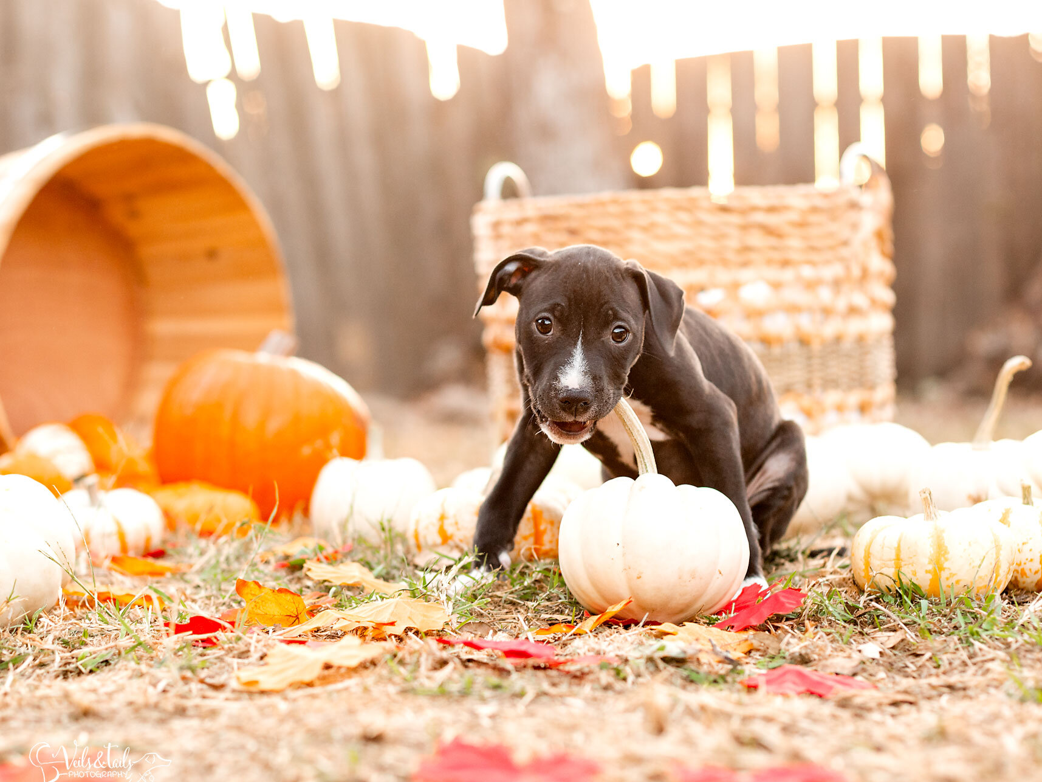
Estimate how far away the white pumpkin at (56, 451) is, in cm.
373.4
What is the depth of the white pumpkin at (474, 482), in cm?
329.5
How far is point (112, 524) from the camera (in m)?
3.115
